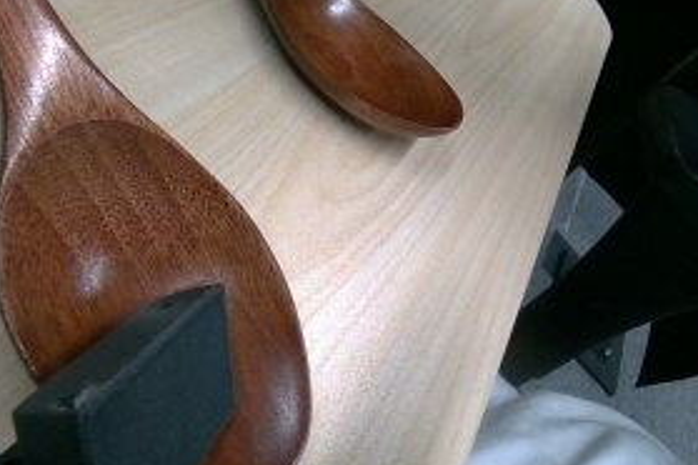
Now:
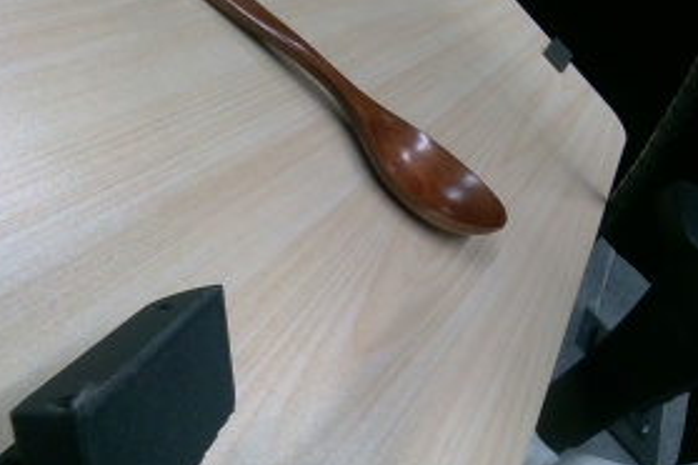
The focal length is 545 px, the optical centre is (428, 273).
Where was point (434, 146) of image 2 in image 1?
[367, 15]
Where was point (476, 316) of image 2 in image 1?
[420, 242]
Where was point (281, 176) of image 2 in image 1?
[135, 40]
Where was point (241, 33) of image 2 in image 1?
out of view
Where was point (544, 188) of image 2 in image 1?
[514, 87]
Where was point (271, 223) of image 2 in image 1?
hidden
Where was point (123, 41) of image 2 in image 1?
out of view
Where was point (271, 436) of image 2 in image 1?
hidden
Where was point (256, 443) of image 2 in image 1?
hidden
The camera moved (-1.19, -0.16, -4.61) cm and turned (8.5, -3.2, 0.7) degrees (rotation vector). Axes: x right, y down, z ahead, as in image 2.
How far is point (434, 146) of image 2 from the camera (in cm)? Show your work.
In image 1: (367, 15)
Lens distortion: small
With the camera's turn undone = (367, 15) rotated by (-8.5, 3.2, -0.7) degrees = (398, 110)
Shift in x = 398 − 434 = -36 px
Pixels from centre = 398 − 428 = -30 px
Depth = (focal length × move right − pixels from centre × move ahead) / shift = (545 × (-1.19) − (-30) × (-4.61)) / (-36) = (-648.55 − 138.3) / (-36) = -786.85 / (-36) = 21.9 cm
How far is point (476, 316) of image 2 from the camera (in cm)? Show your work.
In image 1: (420, 242)
Lens distortion: small
With the camera's turn undone = (420, 242) rotated by (-8.5, 3.2, -0.7) degrees = (451, 323)
Shift in x = 451 − 476 = -25 px
Pixels from centre = 451 − 428 = 23 px
Depth = (focal length × move right − pixels from centre × move ahead) / shift = (545 × (-1.19) − 23 × (-4.61)) / (-25) = (-648.55 − (-106.03)) / (-25) = -542.52 / (-25) = 21.7 cm
